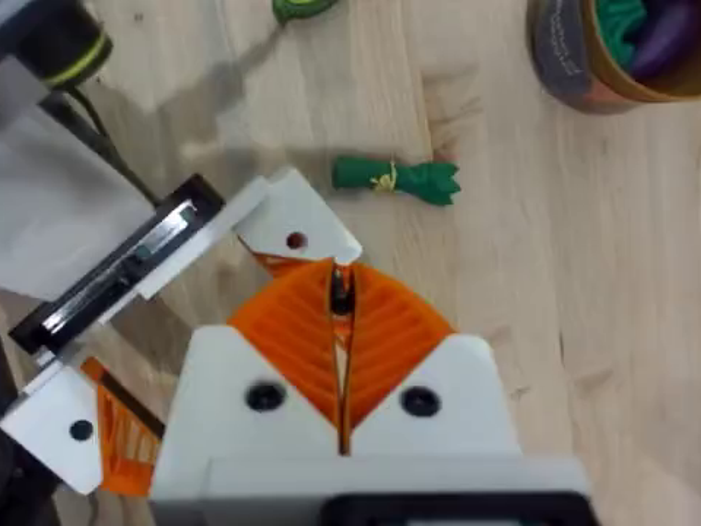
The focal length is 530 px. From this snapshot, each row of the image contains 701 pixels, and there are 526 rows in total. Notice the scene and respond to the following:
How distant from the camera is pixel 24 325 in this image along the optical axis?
21.2cm

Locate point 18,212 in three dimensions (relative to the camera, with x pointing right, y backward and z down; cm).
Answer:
(-10.3, -16.1, -1.6)

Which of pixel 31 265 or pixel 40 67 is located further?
pixel 31 265

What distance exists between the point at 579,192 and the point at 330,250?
294 mm

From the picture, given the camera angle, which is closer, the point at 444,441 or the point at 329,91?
the point at 444,441

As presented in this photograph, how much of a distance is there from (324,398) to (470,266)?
0.338 meters

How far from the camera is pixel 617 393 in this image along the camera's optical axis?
1.643ft

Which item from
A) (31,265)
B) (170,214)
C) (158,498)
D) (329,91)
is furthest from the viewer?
(329,91)

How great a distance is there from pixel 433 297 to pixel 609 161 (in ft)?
0.616

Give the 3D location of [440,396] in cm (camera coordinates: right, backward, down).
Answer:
(2.2, -13.1, 3.3)

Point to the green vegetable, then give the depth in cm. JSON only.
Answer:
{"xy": [396, 178], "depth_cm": 40.9}

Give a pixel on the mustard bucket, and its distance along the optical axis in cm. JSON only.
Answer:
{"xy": [570, 73], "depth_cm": 38.9}

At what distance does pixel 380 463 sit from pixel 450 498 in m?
0.015

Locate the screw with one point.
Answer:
(339,292)

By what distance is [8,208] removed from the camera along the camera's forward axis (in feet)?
0.515

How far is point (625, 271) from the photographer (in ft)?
1.572

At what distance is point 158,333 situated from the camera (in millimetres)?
420

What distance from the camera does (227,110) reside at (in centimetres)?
39.8

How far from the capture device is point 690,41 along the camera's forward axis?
0.404 m

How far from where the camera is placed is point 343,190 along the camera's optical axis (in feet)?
1.391
